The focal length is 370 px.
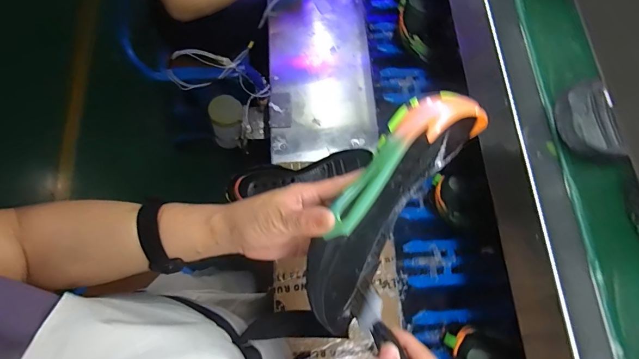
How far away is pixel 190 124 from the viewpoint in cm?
154.9

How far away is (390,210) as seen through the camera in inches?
15.06

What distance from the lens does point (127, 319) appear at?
0.863 ft

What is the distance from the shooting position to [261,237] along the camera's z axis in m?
0.355

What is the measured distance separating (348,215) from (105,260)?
0.253 meters

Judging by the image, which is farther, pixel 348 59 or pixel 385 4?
pixel 385 4

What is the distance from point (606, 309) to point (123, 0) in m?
1.557

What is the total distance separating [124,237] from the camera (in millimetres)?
377

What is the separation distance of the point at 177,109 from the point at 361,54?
89.9 cm

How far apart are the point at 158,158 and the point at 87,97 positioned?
0.353m

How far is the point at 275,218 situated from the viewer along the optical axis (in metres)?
0.344

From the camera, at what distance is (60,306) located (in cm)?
23.4

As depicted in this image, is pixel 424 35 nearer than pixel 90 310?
No

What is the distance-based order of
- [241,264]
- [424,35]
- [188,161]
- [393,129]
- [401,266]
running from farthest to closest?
[188,161], [241,264], [424,35], [401,266], [393,129]

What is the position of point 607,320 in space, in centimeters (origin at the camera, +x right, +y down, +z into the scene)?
(27.0, 13.2, 34.5)

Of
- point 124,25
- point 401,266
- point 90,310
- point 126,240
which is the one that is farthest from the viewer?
point 124,25

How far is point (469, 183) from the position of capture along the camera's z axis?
2.376 feet

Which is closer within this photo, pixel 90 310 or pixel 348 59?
pixel 90 310

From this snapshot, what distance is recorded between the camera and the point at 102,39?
136.7cm

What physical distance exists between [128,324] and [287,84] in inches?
27.84

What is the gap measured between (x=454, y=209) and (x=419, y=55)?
41.1cm

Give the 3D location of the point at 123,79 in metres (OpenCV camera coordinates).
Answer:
(-0.768, -0.392, 1.449)

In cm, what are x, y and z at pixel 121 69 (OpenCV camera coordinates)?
(-76.8, -42.4, 142.9)
